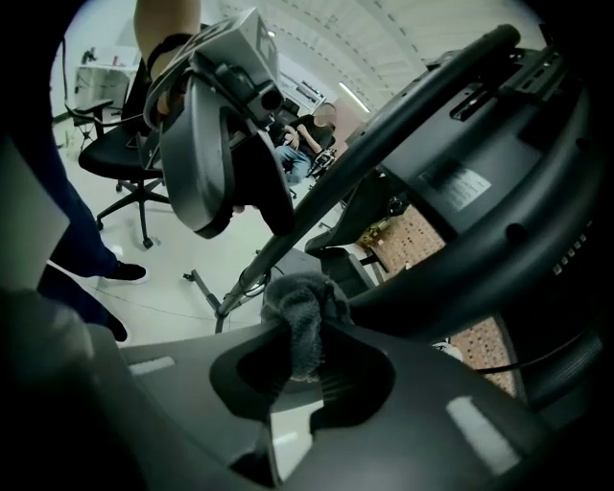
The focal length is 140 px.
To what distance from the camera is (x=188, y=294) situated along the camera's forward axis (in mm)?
663

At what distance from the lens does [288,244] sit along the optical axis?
308mm

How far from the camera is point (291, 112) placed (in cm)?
189.3

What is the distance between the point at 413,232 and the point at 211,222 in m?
3.059

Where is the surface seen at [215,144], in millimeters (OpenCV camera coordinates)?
(-43, -48, 54)

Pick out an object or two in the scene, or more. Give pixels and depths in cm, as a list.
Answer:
- pole [362,151]: 18.9 cm
- grey cloth [299,310]: 9.4 cm

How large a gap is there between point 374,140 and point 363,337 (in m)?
0.240

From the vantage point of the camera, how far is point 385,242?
9.145 ft

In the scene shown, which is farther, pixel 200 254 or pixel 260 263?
pixel 200 254

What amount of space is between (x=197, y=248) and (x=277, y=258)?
0.860 meters

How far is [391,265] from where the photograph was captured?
2.474 m

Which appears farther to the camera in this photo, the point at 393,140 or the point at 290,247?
the point at 290,247

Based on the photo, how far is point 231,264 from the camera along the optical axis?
98.4 centimetres

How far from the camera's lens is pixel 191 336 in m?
0.551

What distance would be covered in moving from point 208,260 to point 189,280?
0.206 metres

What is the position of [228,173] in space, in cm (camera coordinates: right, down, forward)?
(-3.7, -3.4, 5.9)

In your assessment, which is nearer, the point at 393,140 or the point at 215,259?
the point at 393,140

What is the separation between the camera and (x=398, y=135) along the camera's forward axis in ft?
0.521
